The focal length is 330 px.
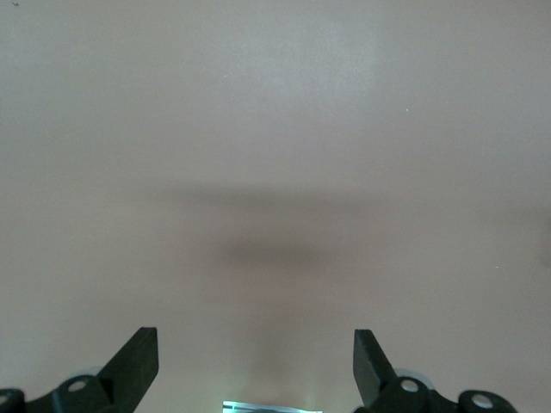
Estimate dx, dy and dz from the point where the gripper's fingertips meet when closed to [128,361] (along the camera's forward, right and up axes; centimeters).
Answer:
(-4.3, -4.4, 0.7)

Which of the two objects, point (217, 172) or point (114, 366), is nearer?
point (114, 366)

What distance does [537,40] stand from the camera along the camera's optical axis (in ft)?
1.527

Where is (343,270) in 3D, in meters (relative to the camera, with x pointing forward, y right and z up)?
(0.566, 0.111, -0.102)

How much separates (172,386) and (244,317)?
213mm

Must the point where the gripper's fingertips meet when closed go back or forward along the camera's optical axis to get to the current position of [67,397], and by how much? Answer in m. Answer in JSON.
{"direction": "back", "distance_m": 0.066}

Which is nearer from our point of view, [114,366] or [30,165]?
[114,366]

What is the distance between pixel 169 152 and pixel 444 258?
0.482m

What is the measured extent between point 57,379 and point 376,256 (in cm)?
65.2

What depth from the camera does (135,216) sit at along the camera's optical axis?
55.2cm

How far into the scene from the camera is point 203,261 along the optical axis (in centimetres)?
56.9

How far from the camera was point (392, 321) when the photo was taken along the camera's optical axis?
588mm

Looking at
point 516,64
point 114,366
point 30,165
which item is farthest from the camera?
point 30,165

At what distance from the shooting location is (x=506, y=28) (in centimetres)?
46.3

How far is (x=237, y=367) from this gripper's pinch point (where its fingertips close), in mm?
519

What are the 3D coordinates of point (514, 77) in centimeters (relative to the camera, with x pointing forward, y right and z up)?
(47.8, 34.2, 19.3)

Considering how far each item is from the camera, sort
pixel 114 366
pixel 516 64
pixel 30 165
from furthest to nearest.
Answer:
pixel 30 165
pixel 516 64
pixel 114 366

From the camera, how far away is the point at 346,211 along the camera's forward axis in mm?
539

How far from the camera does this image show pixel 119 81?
49.7 centimetres

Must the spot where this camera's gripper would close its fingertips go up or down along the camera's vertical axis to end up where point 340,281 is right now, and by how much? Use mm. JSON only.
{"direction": "down", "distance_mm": 60}

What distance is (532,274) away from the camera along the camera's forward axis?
0.558 m

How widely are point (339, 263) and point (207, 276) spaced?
0.228m

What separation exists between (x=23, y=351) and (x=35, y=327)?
0.205 ft

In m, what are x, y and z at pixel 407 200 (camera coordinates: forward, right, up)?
(0.531, 0.206, 0.016)

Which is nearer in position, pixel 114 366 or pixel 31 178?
pixel 114 366

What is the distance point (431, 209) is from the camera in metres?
0.534

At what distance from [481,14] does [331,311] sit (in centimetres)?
50.4
